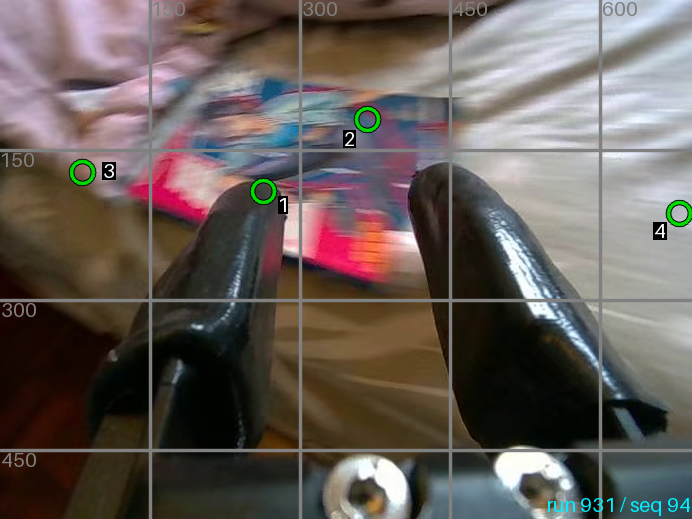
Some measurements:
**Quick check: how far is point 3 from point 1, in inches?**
12.2

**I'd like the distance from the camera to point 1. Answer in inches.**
3.3

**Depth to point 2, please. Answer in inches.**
12.3

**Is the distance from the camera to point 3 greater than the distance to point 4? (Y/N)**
Y

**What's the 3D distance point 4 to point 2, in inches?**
8.0

